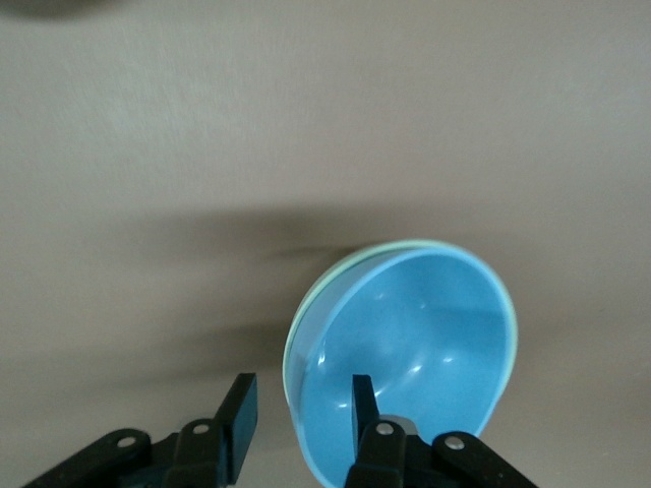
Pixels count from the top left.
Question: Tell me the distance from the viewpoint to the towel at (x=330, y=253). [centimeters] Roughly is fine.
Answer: I don't see the towel anywhere in the frame.

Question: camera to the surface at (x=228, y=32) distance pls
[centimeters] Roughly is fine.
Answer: Approx. 21 cm.

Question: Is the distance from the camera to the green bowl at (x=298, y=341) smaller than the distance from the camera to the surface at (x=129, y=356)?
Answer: Yes.

